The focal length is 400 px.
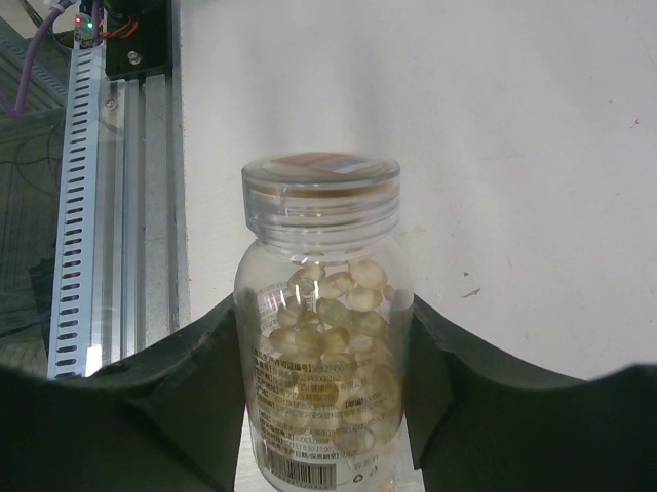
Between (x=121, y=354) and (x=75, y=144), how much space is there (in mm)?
225

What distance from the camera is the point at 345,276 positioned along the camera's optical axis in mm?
94

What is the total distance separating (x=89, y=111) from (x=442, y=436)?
0.47 meters

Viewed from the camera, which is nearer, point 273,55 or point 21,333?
point 273,55

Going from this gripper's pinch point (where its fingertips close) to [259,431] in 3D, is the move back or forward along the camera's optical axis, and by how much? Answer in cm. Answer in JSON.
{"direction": "back", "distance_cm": 3.6}

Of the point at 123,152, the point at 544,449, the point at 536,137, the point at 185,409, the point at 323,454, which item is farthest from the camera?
the point at 123,152

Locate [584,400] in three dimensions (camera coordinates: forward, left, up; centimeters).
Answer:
(4.3, -2.8, -1.6)

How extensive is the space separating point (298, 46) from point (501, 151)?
22.8 cm

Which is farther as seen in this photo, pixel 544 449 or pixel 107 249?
pixel 107 249

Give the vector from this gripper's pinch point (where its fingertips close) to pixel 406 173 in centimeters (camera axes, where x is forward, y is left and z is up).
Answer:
(20.5, -6.9, 8.4)

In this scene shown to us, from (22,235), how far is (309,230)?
895 mm

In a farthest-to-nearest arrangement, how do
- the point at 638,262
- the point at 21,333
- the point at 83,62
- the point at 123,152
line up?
the point at 21,333 > the point at 83,62 > the point at 123,152 > the point at 638,262

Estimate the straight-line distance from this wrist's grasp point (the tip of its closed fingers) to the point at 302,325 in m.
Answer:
0.05

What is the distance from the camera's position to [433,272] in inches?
12.83

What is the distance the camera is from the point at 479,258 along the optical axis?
1.067 feet

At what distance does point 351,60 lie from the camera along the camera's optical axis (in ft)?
1.30

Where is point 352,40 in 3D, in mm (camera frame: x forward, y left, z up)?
(403, -23, 212)

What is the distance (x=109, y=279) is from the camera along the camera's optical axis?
355mm

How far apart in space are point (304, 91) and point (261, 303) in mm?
335

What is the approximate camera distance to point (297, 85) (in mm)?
393

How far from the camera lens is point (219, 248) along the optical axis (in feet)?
1.15

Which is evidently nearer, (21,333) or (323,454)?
(323,454)

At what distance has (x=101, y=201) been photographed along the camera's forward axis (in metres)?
0.38

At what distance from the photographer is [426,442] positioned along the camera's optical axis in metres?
0.10

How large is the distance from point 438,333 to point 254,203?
55 mm

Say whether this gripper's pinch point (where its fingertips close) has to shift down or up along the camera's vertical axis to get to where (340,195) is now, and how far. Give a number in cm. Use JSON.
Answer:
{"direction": "up", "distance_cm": 2.9}

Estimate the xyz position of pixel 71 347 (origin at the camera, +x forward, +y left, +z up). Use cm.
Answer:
(34.0, 22.2, -8.5)
